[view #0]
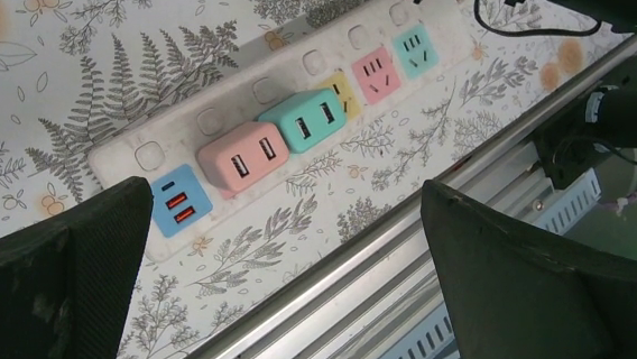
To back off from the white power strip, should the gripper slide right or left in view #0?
right

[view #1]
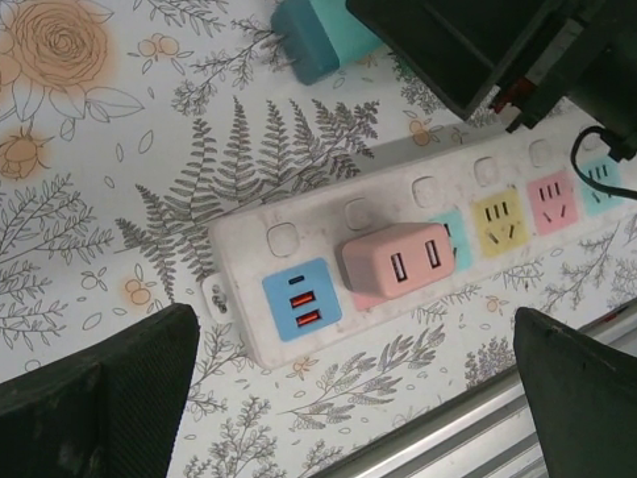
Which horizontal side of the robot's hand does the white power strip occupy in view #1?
right

